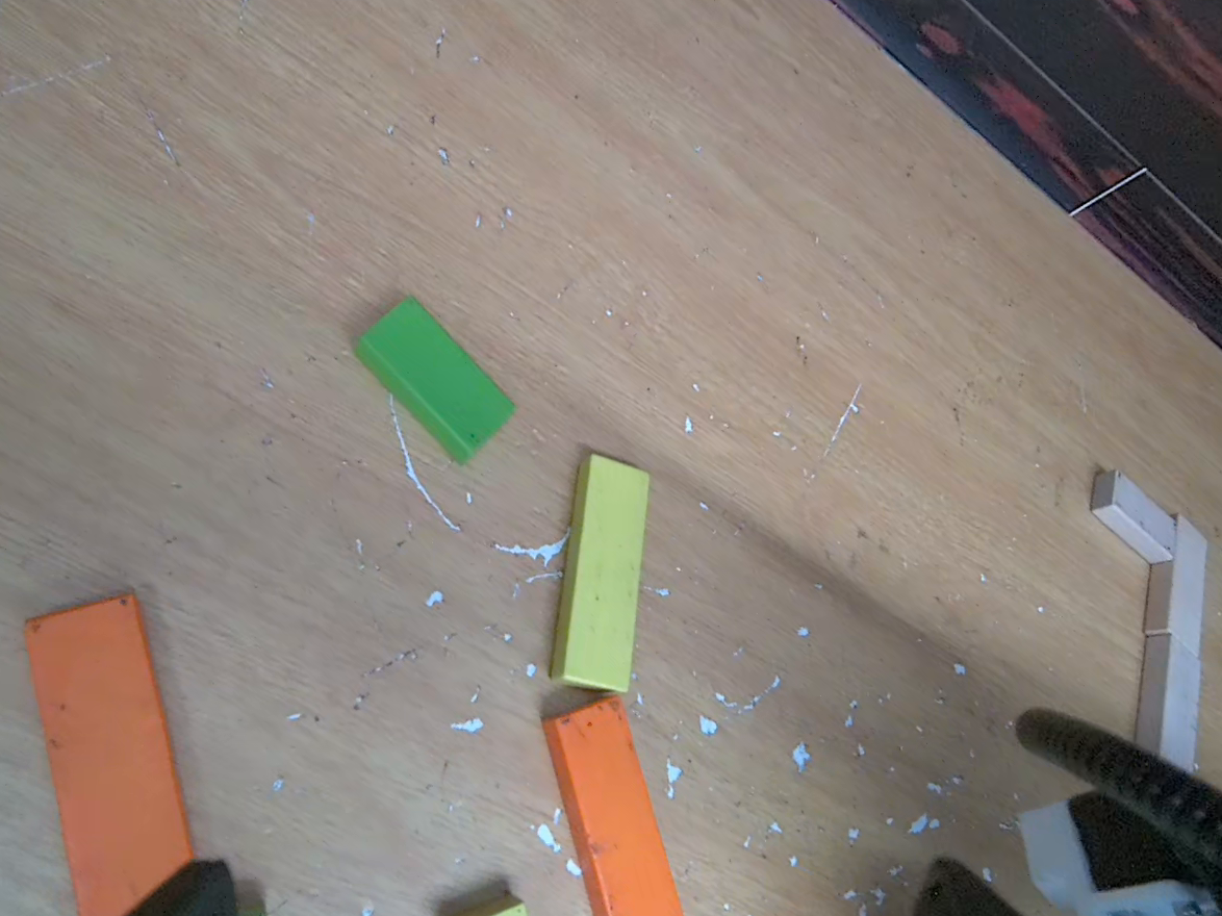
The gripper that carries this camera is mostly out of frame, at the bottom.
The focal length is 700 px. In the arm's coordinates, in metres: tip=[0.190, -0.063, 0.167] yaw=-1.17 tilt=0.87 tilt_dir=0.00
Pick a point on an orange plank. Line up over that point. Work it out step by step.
Orange plank: at (127, 837)
Going straight down, the gripper lands at: (355, 806)
Error right in the picture ~ -0.065 m
Error up in the picture ~ -0.004 m
Picture right, in the arm's axes = (cos(yaw), sin(yaw)) = (cos(-1.17), sin(-1.17)) = (0.390, -0.921)
Picture up, in the arm's axes = (-sin(yaw), cos(yaw)) = (0.921, 0.390)
Move = error right * picture right + error up * picture up = -0.065 * (0.390, -0.921) + (-0.004) * (0.921, 0.390) = (-0.029, 0.058) m
New position = tip + move = (0.190, -0.063) + (-0.029, 0.058) = (0.161, -0.005) m
Distance to move = sqrt((-0.029)**2 + 0.058**2) = 0.065 m
Lined up to begin with (within 0.02 m)? 0.065 >= 0.02, so no
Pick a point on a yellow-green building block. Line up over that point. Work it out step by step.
Yellow-green building block: at (612, 489)
Going straight down, the gripper lands at: (355, 806)
Error right in the picture ~ 0.094 m
Error up in the picture ~ 0.113 m
Picture right, in the arm's axes = (cos(yaw), sin(yaw)) = (cos(-1.17), sin(-1.17)) = (0.390, -0.921)
Picture up, in the arm's axes = (-sin(yaw), cos(yaw)) = (0.921, 0.390)
Move = error right * picture right + error up * picture up = 0.094 * (0.390, -0.921) + 0.113 * (0.921, 0.390) = (0.141, -0.043) m
New position = tip + move = (0.190, -0.063) + (0.141, -0.043) = (0.331, -0.106) m
Distance to move = sqrt(0.141**2 + (-0.043)**2) = 0.147 m
Lined up to begin with (within 0.02 m)? 0.147 >= 0.02, so no
